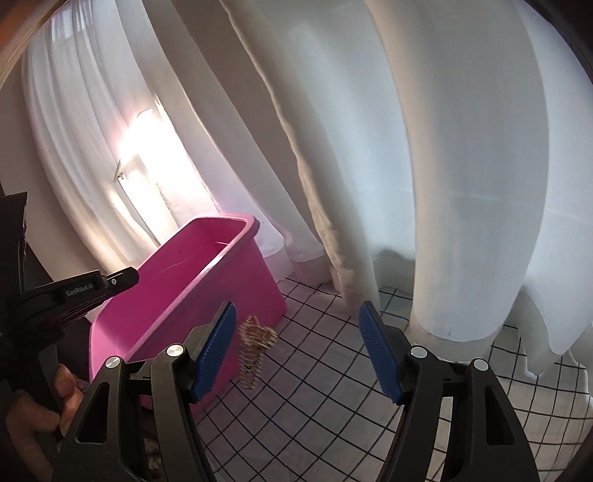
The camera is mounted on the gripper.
* **pixel (240, 319) camera depth:** 31.7 centimetres
* **depth at pixel (143, 211):** 62.3 centimetres
* **pixel (214, 230) depth:** 43.5 centimetres
* **nearer of pixel (465, 212) and pixel (468, 138):** Pixel (468, 138)
* **foreground pick, pixel (179, 427) vs pixel (338, 440):** Pixel (179, 427)
* **3D dist pixel (465, 212) to pixel (143, 211):** 80.3 centimetres
* **distance between pixel (214, 230) and pixel (468, 138):** 43.3 centimetres
